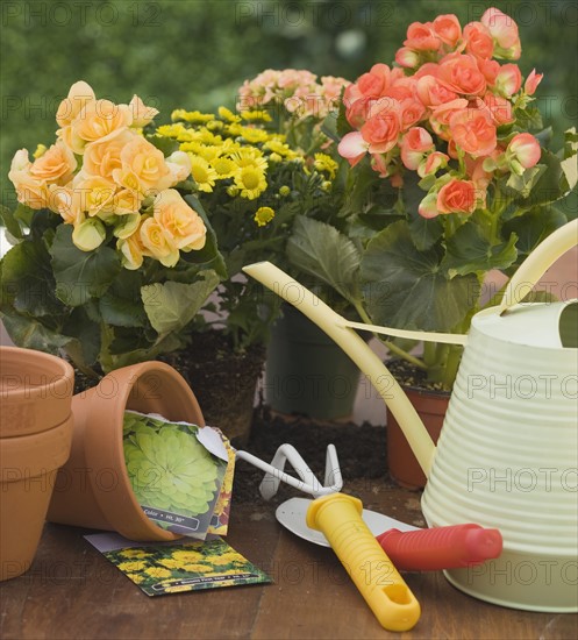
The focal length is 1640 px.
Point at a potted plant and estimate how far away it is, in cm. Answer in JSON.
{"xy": [247, 220], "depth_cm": 141.5}
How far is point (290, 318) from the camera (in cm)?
153.6
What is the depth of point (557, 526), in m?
1.119
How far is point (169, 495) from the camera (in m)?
1.222
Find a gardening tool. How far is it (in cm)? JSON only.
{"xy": [406, 540], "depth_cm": 115.7}
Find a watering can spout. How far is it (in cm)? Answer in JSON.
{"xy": [352, 350], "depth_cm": 124.0}
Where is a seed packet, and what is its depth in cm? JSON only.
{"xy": [178, 563], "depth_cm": 118.1}
